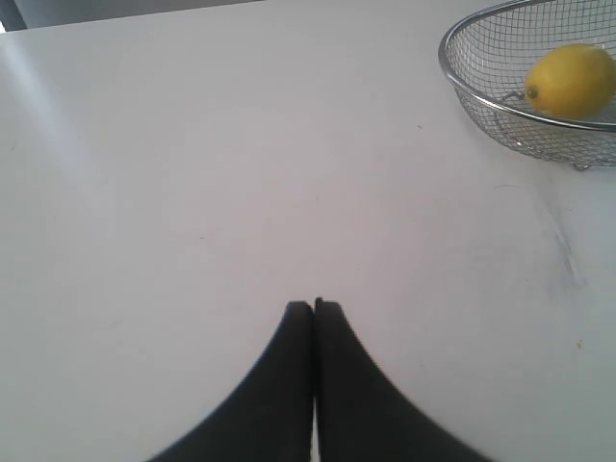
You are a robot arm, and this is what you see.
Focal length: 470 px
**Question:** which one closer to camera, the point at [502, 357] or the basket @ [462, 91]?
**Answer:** point at [502, 357]

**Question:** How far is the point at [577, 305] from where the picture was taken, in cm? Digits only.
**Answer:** 26.4

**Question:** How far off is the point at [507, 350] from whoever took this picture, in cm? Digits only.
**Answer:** 24.7

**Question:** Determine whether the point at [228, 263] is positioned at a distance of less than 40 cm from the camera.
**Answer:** Yes.

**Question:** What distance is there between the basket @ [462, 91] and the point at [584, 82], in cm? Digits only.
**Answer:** 9.1

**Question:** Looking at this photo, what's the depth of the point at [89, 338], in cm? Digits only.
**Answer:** 27.3

